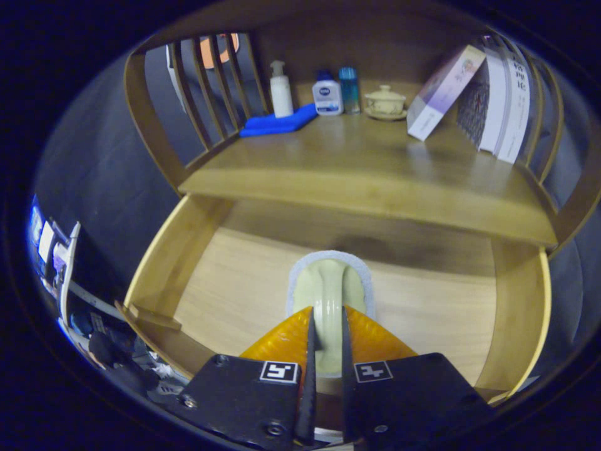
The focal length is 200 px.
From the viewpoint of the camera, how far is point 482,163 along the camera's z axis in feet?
0.604

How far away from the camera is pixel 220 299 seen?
0.905 feet

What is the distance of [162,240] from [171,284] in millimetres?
85

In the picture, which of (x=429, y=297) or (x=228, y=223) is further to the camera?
(x=228, y=223)

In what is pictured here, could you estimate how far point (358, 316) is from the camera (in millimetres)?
116

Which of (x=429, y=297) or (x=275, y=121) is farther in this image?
(x=275, y=121)

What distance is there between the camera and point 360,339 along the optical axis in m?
0.088

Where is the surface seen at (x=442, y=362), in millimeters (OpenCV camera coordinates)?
(54, 66, 46)

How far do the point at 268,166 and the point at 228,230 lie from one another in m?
0.171

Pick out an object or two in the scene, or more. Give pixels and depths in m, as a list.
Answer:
- blue cloth (278,123): 0.352 m
- small white bottle (327,95): 0.338 m
- white pump bottle (281,91): 0.366 m
- wooden drawer (200,270): 0.322 m
- lidded ceramic cup (385,101): 0.277 m
- countertop (362,168): 0.219 m

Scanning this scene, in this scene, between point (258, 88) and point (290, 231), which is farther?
point (258, 88)

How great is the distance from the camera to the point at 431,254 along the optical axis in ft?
0.796

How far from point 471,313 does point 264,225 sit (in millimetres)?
367

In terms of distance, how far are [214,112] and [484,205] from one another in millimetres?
470

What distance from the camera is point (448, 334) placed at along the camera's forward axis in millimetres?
161

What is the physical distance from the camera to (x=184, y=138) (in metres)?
0.892

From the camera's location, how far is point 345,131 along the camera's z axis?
12.10 inches

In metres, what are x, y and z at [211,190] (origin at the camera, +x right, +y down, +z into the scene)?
(-0.128, -0.057, 0.263)
